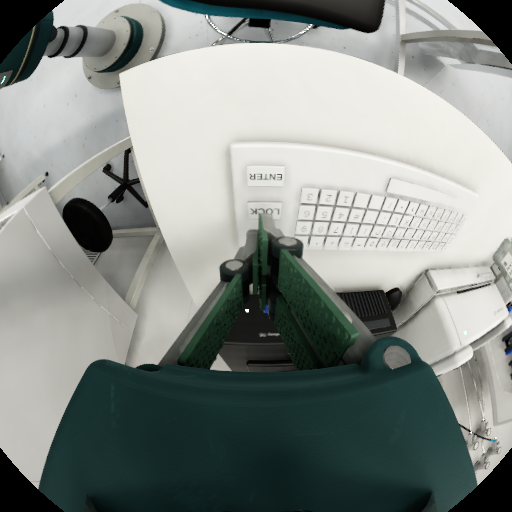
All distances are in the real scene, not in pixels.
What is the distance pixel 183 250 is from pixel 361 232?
24.3 cm

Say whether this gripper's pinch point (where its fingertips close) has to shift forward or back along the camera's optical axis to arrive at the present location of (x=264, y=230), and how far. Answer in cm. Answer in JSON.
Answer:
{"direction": "back", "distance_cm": 3.9}

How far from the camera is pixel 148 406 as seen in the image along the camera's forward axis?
0.029 metres

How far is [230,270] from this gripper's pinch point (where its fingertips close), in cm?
6.2

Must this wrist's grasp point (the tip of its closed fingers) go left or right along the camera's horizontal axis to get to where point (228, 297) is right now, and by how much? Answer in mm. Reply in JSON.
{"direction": "left", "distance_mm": 18}

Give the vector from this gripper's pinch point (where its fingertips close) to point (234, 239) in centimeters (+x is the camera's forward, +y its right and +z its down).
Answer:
(7.4, -3.1, -1.7)

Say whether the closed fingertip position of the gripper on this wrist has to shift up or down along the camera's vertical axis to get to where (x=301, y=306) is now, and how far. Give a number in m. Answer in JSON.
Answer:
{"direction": "down", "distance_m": 0.029}

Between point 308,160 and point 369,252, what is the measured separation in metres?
0.184

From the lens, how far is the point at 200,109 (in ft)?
0.435

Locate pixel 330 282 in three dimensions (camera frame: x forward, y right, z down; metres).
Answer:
(0.320, 0.131, 0.047)

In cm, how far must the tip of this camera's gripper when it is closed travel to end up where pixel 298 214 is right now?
6.4

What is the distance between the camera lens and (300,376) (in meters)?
0.044

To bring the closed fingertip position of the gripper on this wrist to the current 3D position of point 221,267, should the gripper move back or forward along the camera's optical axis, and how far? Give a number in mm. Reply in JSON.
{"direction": "back", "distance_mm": 54}

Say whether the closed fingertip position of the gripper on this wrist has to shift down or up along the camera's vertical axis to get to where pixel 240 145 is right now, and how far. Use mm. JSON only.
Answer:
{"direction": "up", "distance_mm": 93}

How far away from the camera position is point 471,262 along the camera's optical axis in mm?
279

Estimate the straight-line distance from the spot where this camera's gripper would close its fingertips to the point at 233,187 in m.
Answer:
0.069

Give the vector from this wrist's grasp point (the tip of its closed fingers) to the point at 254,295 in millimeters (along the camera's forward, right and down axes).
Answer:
(156, -6, 74)

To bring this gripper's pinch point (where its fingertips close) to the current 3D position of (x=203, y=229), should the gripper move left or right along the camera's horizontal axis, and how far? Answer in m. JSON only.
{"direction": "left", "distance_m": 0.070}

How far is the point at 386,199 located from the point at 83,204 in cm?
98.5

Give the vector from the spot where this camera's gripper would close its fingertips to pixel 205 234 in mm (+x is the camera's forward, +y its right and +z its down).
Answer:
(68, -69, -23)
